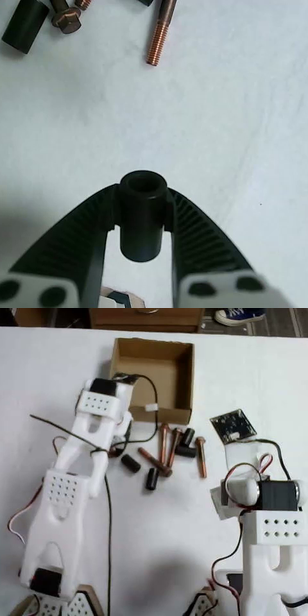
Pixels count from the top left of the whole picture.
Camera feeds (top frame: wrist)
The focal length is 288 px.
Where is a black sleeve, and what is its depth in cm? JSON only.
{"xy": [142, 224], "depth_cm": 13.1}
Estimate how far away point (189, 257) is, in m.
0.090
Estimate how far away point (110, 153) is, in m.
0.219
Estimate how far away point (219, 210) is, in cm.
23.3
